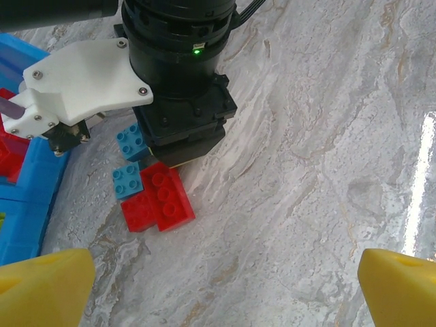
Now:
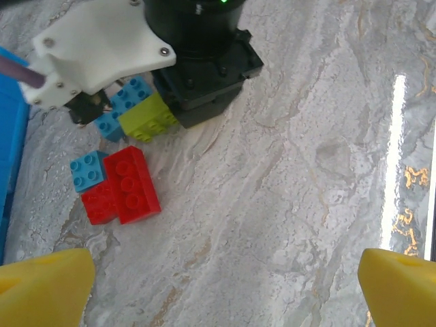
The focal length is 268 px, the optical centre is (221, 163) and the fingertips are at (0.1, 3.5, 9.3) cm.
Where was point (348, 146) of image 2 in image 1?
[380, 184]
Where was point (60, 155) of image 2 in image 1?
[103, 163]
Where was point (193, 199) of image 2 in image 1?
[224, 219]
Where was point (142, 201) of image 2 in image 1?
[179, 209]
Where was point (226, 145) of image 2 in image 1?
[261, 171]
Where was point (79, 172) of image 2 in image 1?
[121, 180]
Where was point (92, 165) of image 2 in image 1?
[134, 175]
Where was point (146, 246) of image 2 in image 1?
[176, 259]
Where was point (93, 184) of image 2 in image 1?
[133, 192]
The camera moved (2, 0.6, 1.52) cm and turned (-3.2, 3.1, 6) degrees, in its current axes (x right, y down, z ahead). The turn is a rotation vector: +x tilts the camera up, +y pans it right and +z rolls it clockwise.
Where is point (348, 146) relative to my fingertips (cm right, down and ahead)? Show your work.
Same point in image 1: (380, 184)
Lens distortion: small, but the shift is too small to rely on once the turn is undone
Estimated depth ≈ 22.3 cm
Right of the camera ≈ 10.7 cm
Down from the camera ≈ -1.5 cm
Offset = (right, down, depth) - fingertips = (10.7, -1.5, 22.3) - (0.1, 3.5, 9.3) = (10.6, -5.0, 13.0) cm
Would closing now pinch that exact spot? no
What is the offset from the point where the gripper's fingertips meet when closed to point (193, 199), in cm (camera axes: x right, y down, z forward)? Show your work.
Same point in image 1: (224, 219)
Lens distortion: small
Corrected for the turn = (224, 219) rotated by (3.2, -3.1, -6) degrees = (215, 204)
Parallax in x = 215 - 193 = 22 px
Pixels from centre = 215 - 221 = -6 px
Depth = (focal length · move right - pixels from centre · move ahead) / parallax = (268 · 2 - (-6) · 1.52) / 22 = (536 - (-9.12)) / 22 = 545.12 / 22 = 24.8 cm
Right of the camera = (x - centre x) · depth / focal length = (193 - 221) · 24.8 / 268 = -2.6 cm
Down from the camera = (y - centre y) · depth / focal length = (199 - 163) · 24.8 / 268 = 3.3 cm
Offset = (right, down, depth) - fingertips = (-2.6, 3.3, 24.8) - (0.1, 3.5, 9.3) = (-2.7, -0.2, 15.5) cm
Would closing now pinch that exact spot? no
